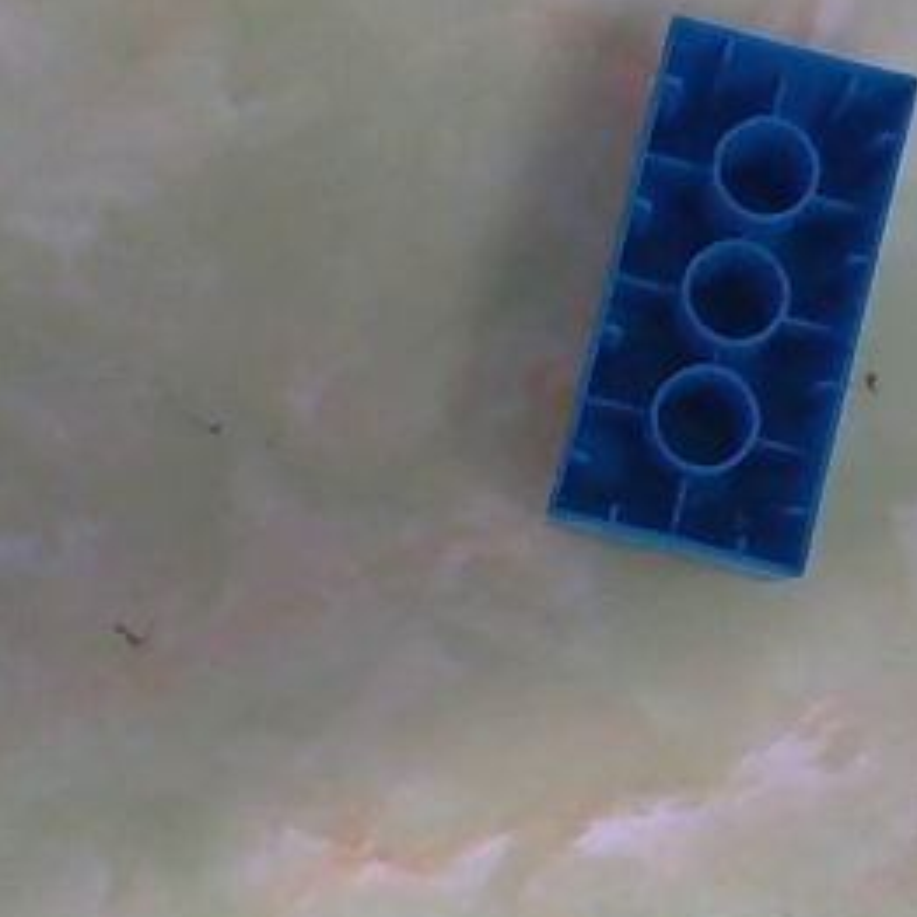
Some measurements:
> How long do you think the upturned blue brick is?
a) 0.030 m b) 0.065 m
b
> Let's figure out how wide the upturned blue brick is.
a) 0.009 m b) 0.032 m c) 0.061 m d) 0.017 m
b
> I want to know how far the upturned blue brick is from the camera.
a) 0.173 m b) 0.267 m c) 0.412 m d) 0.635 m
a
